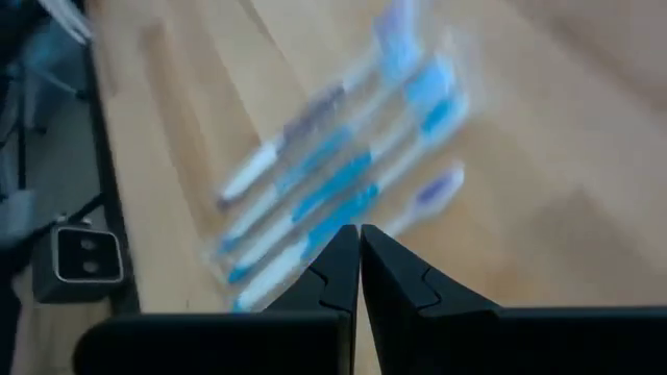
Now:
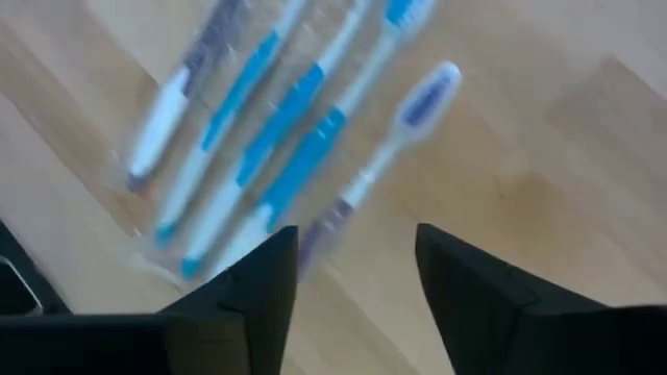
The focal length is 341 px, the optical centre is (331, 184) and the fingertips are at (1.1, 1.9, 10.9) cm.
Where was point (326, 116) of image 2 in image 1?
[366, 188]
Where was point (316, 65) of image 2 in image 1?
[368, 152]
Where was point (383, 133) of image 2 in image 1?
[403, 208]
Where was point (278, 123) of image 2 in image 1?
[332, 185]
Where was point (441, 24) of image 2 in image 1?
[459, 140]
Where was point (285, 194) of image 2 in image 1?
[322, 236]
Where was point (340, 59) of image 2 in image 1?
[386, 152]
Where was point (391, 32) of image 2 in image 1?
[423, 138]
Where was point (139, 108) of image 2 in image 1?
[241, 155]
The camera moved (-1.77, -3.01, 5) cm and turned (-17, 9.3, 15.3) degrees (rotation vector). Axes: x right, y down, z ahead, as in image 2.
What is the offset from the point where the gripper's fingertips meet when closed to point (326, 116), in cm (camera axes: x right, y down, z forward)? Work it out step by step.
Same point in image 1: (366, 188)
Lens distortion: small
With the camera's turn undone = (366, 188) rotated by (17, -9.3, -15.3) degrees = (297, 83)
Parallax in y = 83 - 116 = -33 px
Pixels from centre = 83 - 184 = -101 px
Depth = (focal length * move down - pixels from centre * move ahead) / parallax = (341 * (-3.01) - (-101) * 5) / (-33) = (-1026.41 - (-505)) / (-33) = -521.41 / (-33) = 15.8 cm
Right of the camera = (x - centre x) * depth / focal length = (326 - 331) * 15.8 / 341 = -0.2 cm
Down from the camera = (y - centre y) * depth / focal length = (116 - 184) * 15.8 / 341 = -3.2 cm
Offset = (right, down, depth) - fingertips = (-0.2, -3.2, 15.8) - (1.1, 1.9, 10.9) = (-1.3, -5.1, 4.9) cm
Would closing now pinch that exact spot? no
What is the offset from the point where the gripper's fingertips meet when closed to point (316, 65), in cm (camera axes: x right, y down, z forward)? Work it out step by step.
Same point in image 1: (368, 152)
Lens distortion: small
With the camera's turn undone = (368, 152) rotated by (17, -9.3, -15.3) degrees = (289, 43)
Parallax in x = 289 - 316 = -27 px
Pixels from centre = 289 - 331 = -42 px
Depth = (focal length * move right - pixels from centre * move ahead) / parallax = (341 * (-1.77) - (-42) * 5) / (-27) = (-603.57 - (-210)) / (-27) = -393.57 / (-27) = 14.6 cm
Right of the camera = (x - centre x) * depth / focal length = (316 - 331) * 14.6 / 341 = -0.6 cm
Down from the camera = (y - centre y) * depth / focal length = (65 - 184) * 14.6 / 341 = -5.1 cm
Offset = (right, down, depth) - fingertips = (-0.6, -5.1, 14.6) - (1.1, 1.9, 10.9) = (-1.7, -7.0, 3.7) cm
Would closing now pinch that exact spot? no
